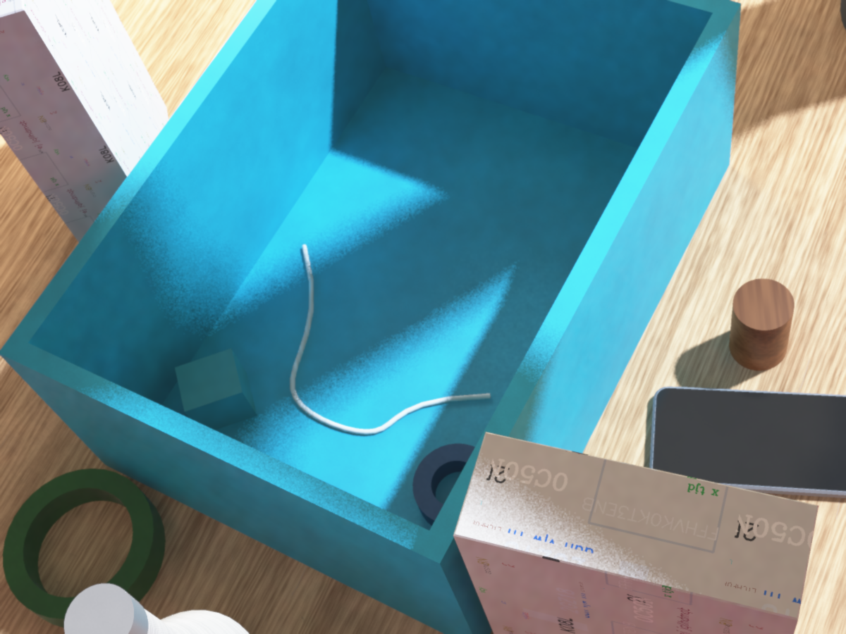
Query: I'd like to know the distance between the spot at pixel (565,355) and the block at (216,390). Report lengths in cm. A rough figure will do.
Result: 27 centimeters
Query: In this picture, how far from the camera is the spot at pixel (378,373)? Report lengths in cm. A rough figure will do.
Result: 91 centimeters
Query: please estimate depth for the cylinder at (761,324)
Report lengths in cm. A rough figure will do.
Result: 82 centimeters
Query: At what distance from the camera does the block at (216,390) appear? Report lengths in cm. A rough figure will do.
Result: 88 centimeters
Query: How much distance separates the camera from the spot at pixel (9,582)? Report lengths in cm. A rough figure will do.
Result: 85 centimeters
